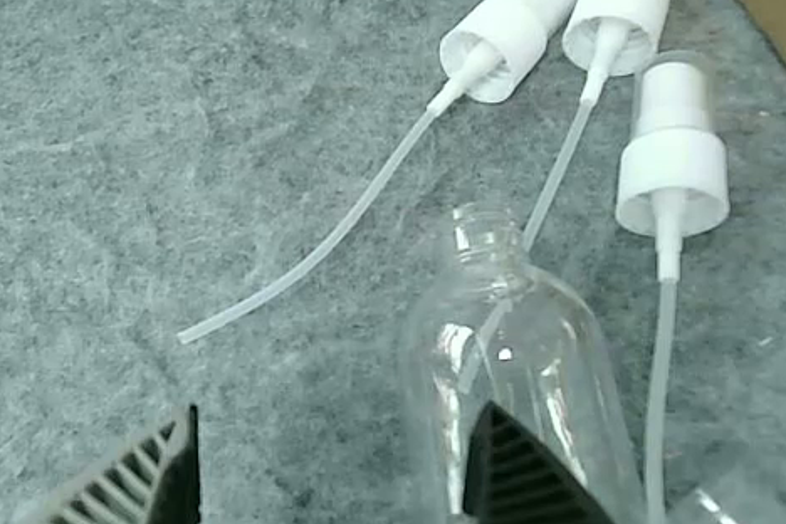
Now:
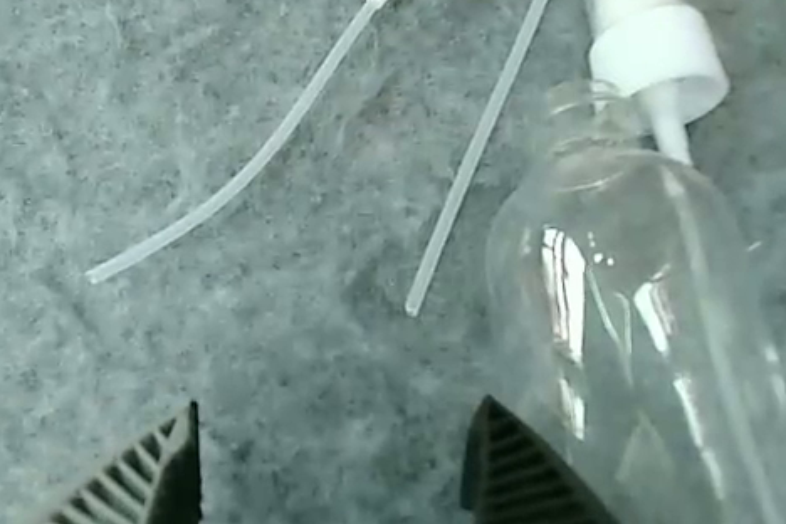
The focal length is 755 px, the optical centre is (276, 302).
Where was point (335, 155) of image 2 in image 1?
[393, 240]
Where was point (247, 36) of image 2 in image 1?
[319, 132]
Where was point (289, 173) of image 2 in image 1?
[353, 255]
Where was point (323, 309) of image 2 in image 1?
[379, 376]
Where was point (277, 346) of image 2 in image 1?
[337, 407]
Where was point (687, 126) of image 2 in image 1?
[704, 233]
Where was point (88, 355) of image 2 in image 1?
[169, 405]
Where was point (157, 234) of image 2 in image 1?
[236, 304]
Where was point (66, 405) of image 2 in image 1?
hidden
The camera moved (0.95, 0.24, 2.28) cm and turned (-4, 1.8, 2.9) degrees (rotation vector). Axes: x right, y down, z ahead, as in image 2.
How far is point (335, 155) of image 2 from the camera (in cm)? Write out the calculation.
In image 1: (393, 240)
Lens distortion: small
Corrected for the turn = (393, 240) rotated by (4, -1.8, -2.9) degrees = (365, 182)
Parallax in x = 365 − 335 = 30 px
Pixels from centre = 365 − 276 = 89 px
Depth = (focal length × move right − pixels from centre × move ahead) ÷ parallax = (755 × 0.95 − 89 × 2.28) ÷ 30 = (717.25 − 202.92) ÷ 30 = 514.33 ÷ 30 = 17.1 cm
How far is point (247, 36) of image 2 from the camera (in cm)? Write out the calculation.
In image 1: (319, 132)
Lens distortion: small
Corrected for the turn = (319, 132) rotated by (4, -1.8, -2.9) degrees = (286, 74)
Parallax in x = 286 − 247 = 39 px
Pixels from centre = 286 − 276 = 10 px
Depth = (focal length × move right − pixels from centre × move ahead) ÷ parallax = (755 × 0.95 − 10 × 2.28) ÷ 39 = (717.25 − 22.8) ÷ 39 = 694.45 ÷ 39 = 17.8 cm
